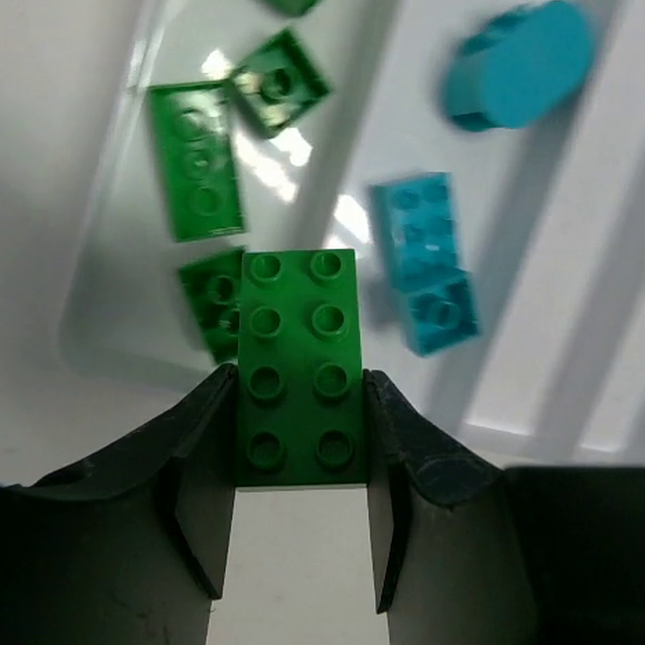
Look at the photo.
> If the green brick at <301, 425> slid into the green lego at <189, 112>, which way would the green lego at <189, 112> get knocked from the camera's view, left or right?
left
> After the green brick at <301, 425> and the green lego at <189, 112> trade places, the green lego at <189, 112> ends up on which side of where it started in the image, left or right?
right
